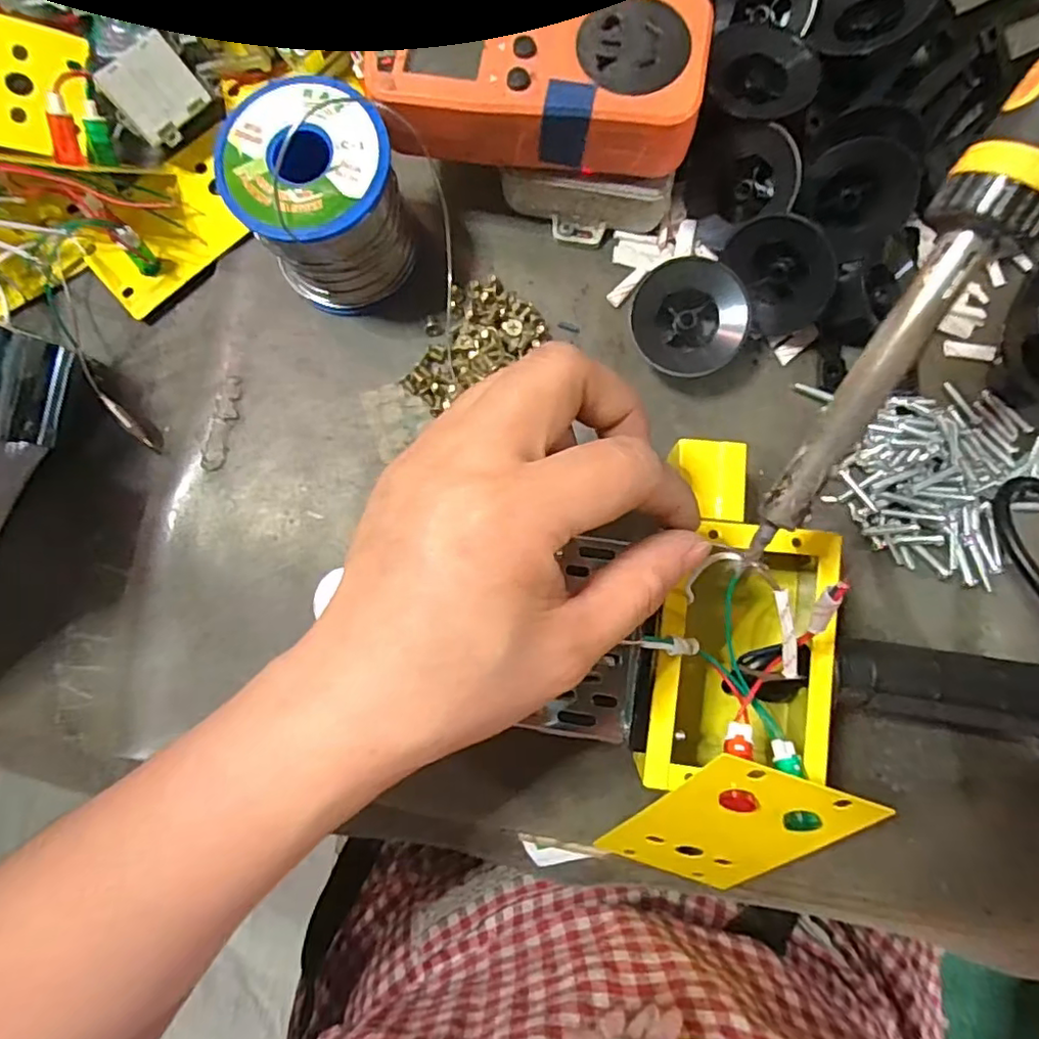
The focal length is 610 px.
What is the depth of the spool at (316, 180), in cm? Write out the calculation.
Edges: (323, 75), (323, 310)
True size ≈ 9.9 cm
Size in pixels = 310 - 75 = 235 px
Depth = focal length * true size / size in pixels = 610 * 9.9 / 235 = 25.7 cm
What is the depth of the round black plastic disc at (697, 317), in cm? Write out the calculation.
Edges: (689, 256), (689, 379)
True size ≈ 5.4 cm
Size in pixels = 379 - 256 = 123 px
Depth = focal length * true size / size in pixels = 610 * 5.4 / 123 = 26.8 cm
